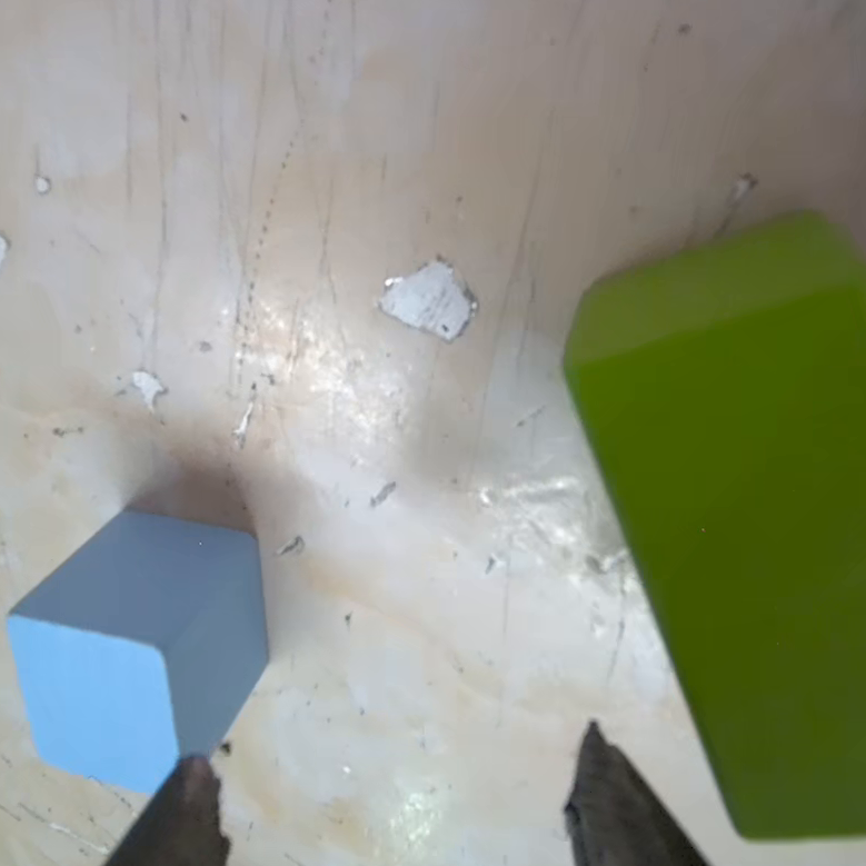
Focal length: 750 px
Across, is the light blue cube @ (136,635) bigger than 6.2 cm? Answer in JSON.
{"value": false}
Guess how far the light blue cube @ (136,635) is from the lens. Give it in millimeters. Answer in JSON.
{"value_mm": 114}
